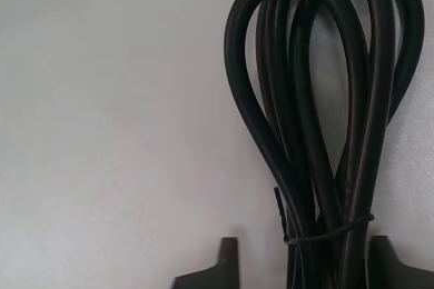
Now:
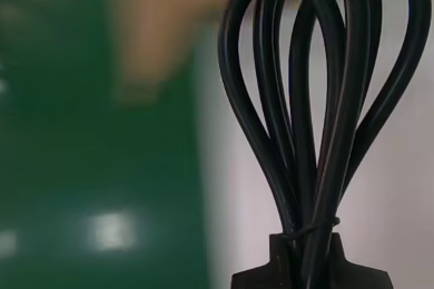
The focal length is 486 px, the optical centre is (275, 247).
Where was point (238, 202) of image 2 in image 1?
out of view
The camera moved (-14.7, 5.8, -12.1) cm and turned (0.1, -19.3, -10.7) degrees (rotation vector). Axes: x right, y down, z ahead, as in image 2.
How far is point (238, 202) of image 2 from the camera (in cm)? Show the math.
Same point in image 1: out of view, so can't triangulate
Depth by eye: about 42.8 cm
